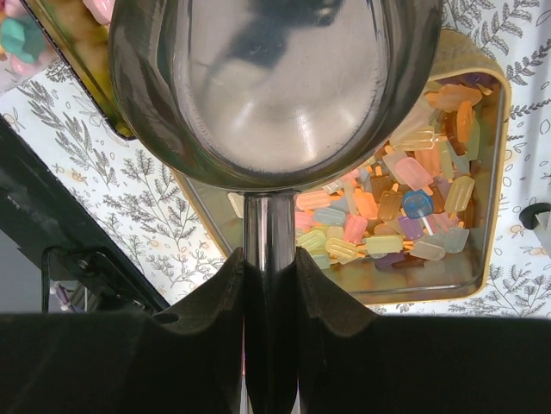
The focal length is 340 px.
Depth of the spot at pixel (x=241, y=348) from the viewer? Close to 11 centimetres.
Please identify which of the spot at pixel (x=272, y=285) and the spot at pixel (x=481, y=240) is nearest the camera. It looks like the spot at pixel (x=272, y=285) is nearer.
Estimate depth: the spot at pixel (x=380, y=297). The spot at pixel (x=380, y=297) sits about 28 centimetres away.
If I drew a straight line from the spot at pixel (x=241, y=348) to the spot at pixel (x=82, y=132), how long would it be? 23 centimetres
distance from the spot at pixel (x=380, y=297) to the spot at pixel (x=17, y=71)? Roughly 29 centimetres in a straight line.
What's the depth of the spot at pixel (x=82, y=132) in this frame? Close to 26 centimetres.
